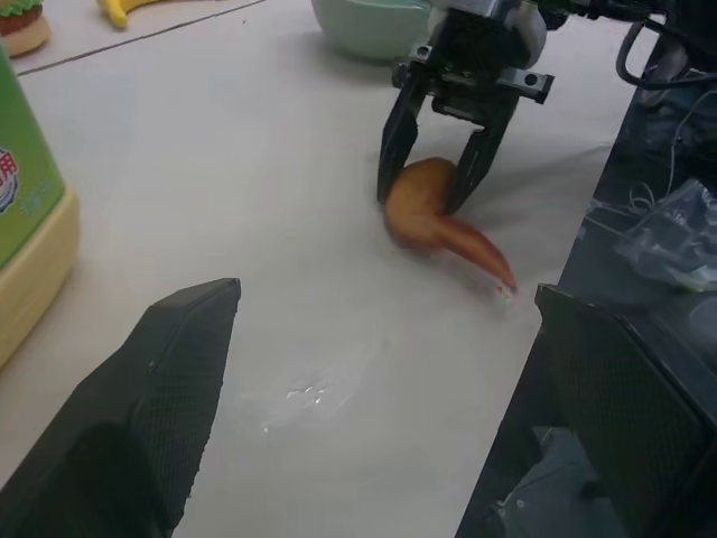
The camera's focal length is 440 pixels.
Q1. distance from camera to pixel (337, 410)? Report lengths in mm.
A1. 182 mm.

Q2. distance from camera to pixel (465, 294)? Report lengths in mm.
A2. 225 mm.

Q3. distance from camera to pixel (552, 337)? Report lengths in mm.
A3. 92 mm.

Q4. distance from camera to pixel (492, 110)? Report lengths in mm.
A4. 239 mm.

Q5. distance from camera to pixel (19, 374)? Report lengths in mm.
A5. 177 mm.

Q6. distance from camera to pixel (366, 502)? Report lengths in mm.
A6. 160 mm.

